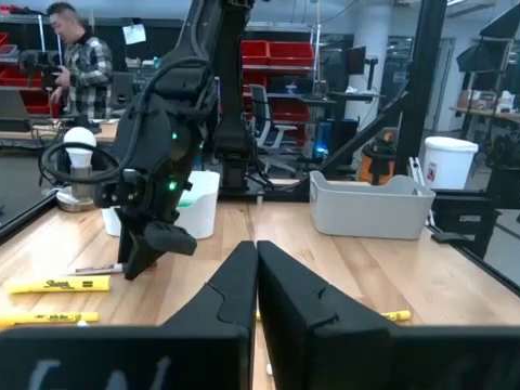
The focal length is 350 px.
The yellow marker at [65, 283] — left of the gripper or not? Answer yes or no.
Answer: yes
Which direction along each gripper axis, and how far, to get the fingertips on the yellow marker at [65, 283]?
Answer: left 209 mm, down 190 mm and forward 272 mm
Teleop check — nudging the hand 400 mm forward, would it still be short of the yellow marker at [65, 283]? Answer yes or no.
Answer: no
